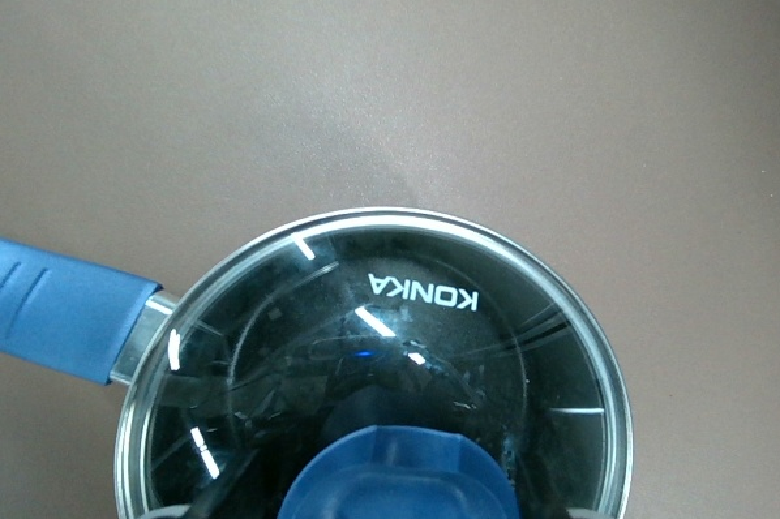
If you stuck a marker halfway between the handle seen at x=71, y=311 and the lid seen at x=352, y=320, which side of the marker would the handle be on, right or left? Left
Starting from the centre of the picture, which direction leads toward the handle, left or right? Left
